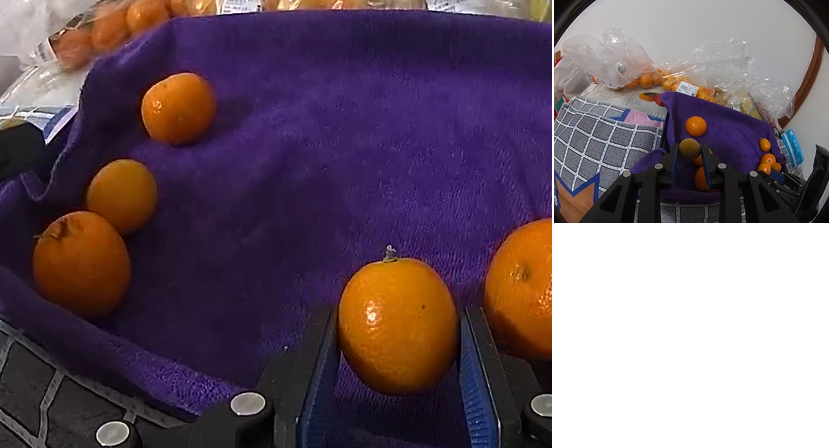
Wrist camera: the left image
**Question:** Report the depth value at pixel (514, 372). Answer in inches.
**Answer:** 3.1

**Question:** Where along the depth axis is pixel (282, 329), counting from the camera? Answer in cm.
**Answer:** 15.5

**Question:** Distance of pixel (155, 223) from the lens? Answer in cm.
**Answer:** 20.8

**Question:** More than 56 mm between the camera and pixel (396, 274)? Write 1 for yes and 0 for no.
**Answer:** 1

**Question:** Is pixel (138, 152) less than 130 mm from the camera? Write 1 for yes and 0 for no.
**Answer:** 0

